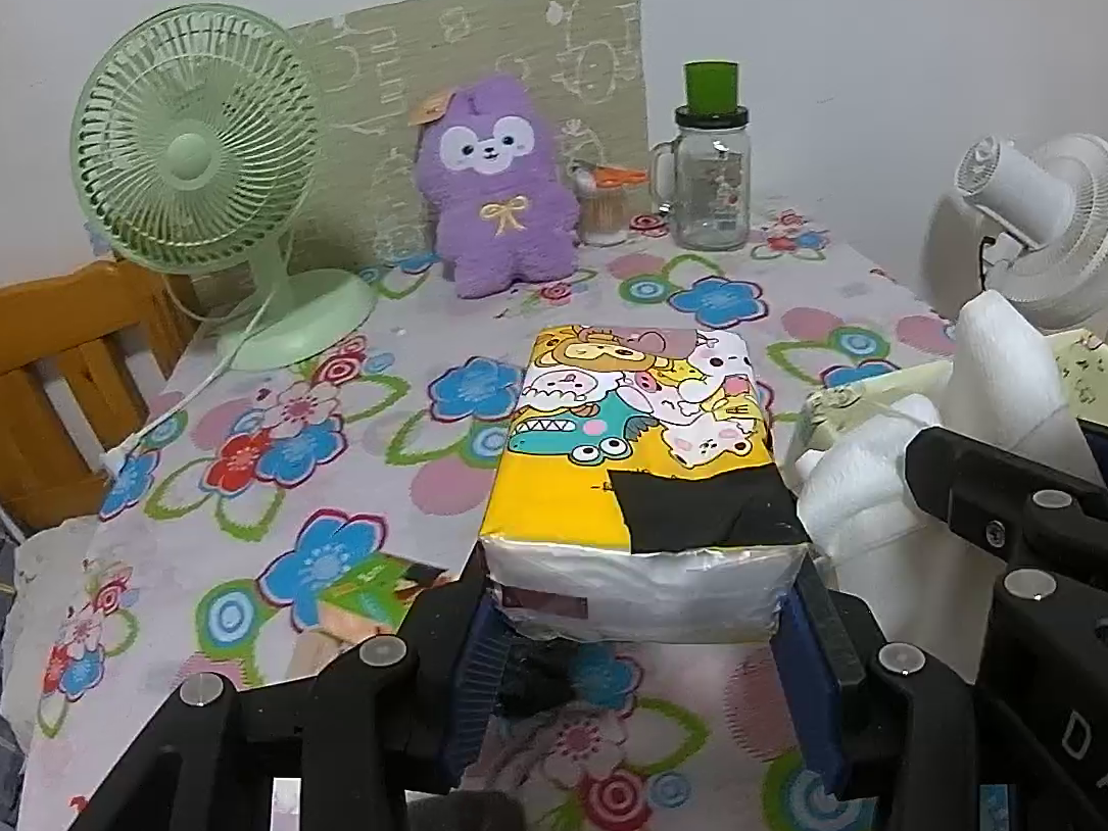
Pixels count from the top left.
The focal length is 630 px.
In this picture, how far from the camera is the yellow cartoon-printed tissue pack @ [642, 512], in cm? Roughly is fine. Looks like 10 centimeters.
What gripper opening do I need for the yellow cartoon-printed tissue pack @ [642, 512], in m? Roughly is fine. Something like 0.05 meters.
